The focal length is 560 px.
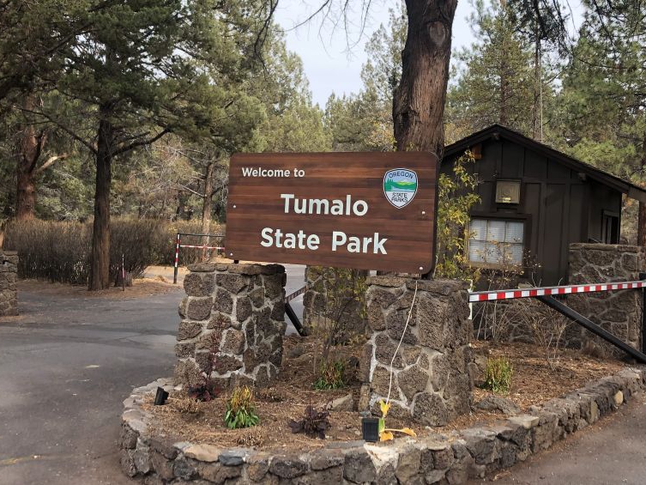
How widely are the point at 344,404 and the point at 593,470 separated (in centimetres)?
214

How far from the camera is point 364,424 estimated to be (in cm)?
414

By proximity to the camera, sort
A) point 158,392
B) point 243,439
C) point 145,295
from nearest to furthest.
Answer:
point 243,439 → point 158,392 → point 145,295

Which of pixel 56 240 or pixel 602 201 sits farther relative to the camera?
pixel 56 240

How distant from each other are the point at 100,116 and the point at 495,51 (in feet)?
64.7

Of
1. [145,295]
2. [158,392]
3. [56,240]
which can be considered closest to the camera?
[158,392]

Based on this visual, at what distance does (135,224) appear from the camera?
21.8 m

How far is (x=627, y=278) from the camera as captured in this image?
7.91 meters

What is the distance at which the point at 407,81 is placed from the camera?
633 cm

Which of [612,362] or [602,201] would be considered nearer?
[612,362]

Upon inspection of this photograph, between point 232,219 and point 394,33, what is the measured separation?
3160 cm

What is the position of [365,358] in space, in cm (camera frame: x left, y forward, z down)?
(-38, 497, 103)

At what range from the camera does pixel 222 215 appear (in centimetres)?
4269

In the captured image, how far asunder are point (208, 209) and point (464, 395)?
96.8ft

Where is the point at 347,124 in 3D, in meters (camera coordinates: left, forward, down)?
(-1.83, 42.12, -8.86)

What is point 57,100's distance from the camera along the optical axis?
1713cm

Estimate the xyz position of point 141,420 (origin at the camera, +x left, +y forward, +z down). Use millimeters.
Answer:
(1494, 4685, 1463)

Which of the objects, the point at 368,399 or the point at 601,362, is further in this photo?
the point at 601,362

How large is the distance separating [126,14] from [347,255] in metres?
10.9

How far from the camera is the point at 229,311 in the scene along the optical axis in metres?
5.62

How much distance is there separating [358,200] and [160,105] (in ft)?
37.3

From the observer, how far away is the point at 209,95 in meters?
15.6

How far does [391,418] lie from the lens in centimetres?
474
